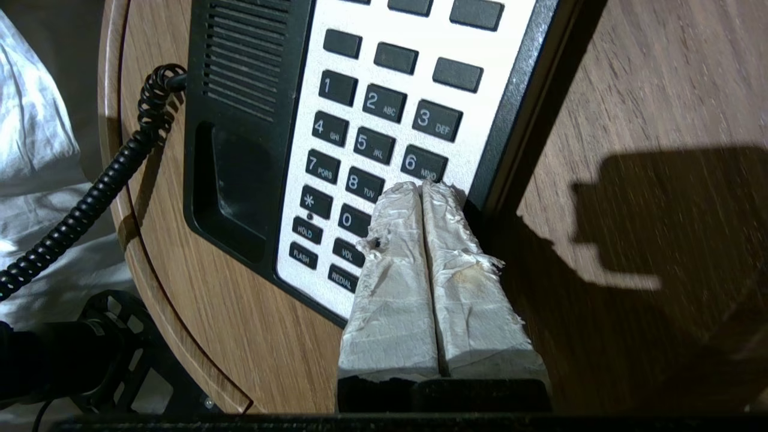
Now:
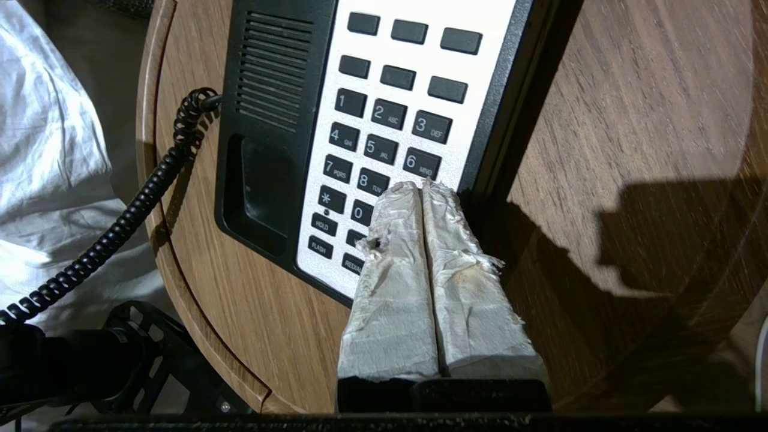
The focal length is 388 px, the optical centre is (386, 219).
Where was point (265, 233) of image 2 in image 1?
[242, 234]
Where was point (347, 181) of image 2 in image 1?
[333, 182]
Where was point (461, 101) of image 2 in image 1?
[474, 89]
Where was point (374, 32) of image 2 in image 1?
[367, 1]
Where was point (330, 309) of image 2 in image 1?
[316, 319]
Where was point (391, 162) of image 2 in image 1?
[386, 161]
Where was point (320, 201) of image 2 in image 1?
[302, 204]
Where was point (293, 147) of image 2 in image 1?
[270, 139]
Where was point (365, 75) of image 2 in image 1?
[355, 55]
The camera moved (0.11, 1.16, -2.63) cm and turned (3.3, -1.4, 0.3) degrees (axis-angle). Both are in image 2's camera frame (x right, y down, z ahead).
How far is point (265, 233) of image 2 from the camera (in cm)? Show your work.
Same point in image 1: (242, 234)
Lens distortion: small
Corrected for the turn = (242, 234) rotated by (-3.3, 1.4, -0.3) degrees = (252, 257)
Parallax in y = 257 - 233 = 24 px
Pixels from centre = 257 - 219 = 38 px
Depth = (focal length * move down - pixels from centre * move ahead) / parallax = (388 * 1.16 - 38 * (-2.63)) / 24 = (450.08 - (-99.94)) / 24 = 550.02 / 24 = 22.9 cm
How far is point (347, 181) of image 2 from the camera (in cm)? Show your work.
Same point in image 1: (333, 182)
Lens distortion: small
Corrected for the turn = (333, 182) rotated by (-3.3, 1.4, -0.3) degrees = (343, 205)
Parallax in y = 205 - 181 = 24 px
Pixels from centre = 205 - 219 = -14 px
Depth = (focal length * move down - pixels from centre * move ahead) / parallax = (388 * 1.16 - (-14) * (-2.63)) / 24 = (450.08 - 36.82) / 24 = 413.26 / 24 = 17.2 cm
